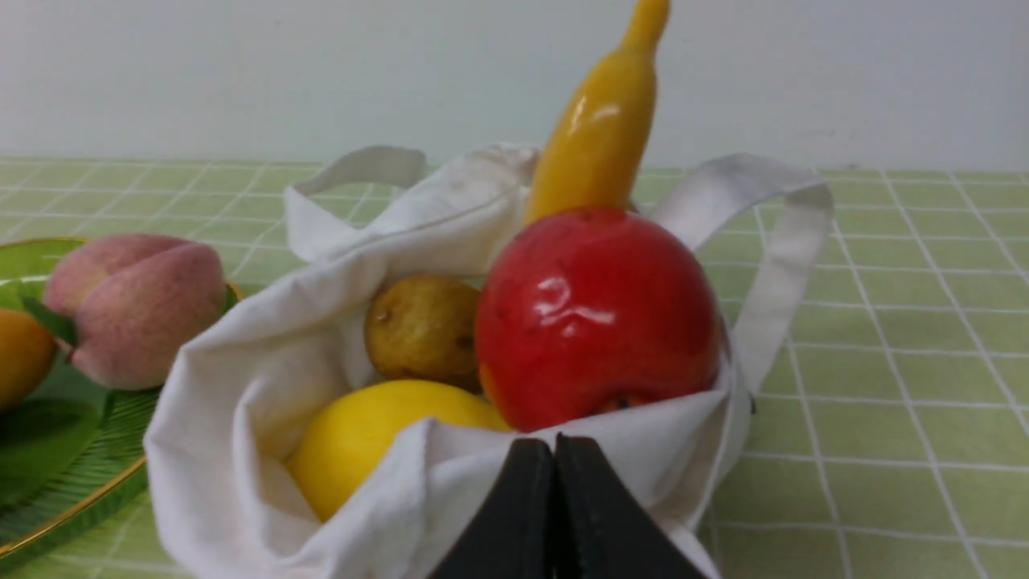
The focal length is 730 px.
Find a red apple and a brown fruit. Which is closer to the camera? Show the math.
Red apple: pixel (598, 322), depth ≈ 20.7 cm
Brown fruit: pixel (420, 322), depth ≈ 28.8 cm
Compare the depths: 20.7 < 28.8
Closer to the camera: red apple
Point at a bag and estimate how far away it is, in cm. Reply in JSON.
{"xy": [276, 360], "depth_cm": 27.2}
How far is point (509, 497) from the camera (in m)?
0.09
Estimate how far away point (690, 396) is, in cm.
22.5
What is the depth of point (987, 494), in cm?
31.4
